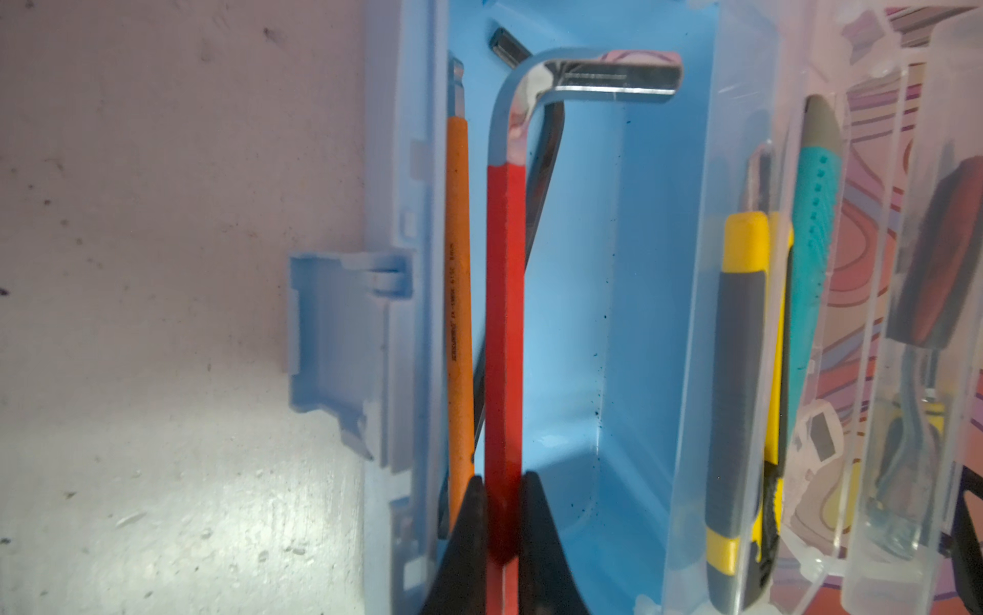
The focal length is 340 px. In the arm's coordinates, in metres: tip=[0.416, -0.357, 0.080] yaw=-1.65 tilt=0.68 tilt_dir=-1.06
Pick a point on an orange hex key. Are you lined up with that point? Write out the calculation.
Orange hex key: pixel (458, 267)
Going straight down, the gripper lands at: (408, 418)
Error right in the image ≈ 0.016 m
Error up in the image ≈ 0.058 m
Image right, in the arm's axes = (cos(yaw), sin(yaw)) = (cos(-1.65), sin(-1.65)) = (-0.079, -0.997)
Image up, in the arm's axes = (-sin(yaw), cos(yaw)) = (0.997, -0.079)
Move = error right * image right + error up * image up = 0.016 * (-0.079, -0.997) + 0.058 * (0.997, -0.079) = (0.057, -0.021) m
Target = tip + move = (0.416, -0.357) + (0.057, -0.021) = (0.473, -0.378) m
Distance to move = sqrt(0.057^2 + (-0.021)^2) = 0.061 m
Lined up (within 0.02 m)? 0.061 >= 0.02, so no
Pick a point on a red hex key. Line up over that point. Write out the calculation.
Red hex key: pixel (505, 319)
Going straight down, the gripper lands at: (408, 418)
Error right in the image ≈ 0.001 m
Error up in the image ≈ 0.047 m
Image right, in the arm's axes = (cos(yaw), sin(yaw)) = (cos(-1.65), sin(-1.65)) = (-0.079, -0.997)
Image up, in the arm's axes = (-sin(yaw), cos(yaw)) = (0.997, -0.079)
Move = error right * image right + error up * image up = 0.001 * (-0.079, -0.997) + 0.047 * (0.997, -0.079) = (0.047, -0.005) m
Target = tip + move = (0.416, -0.357) + (0.047, -0.005) = (0.463, -0.362) m
Distance to move = sqrt(0.047^2 + (-0.005)^2) = 0.047 m
Already lined up (within 0.02 m)? 0.047 >= 0.02, so no
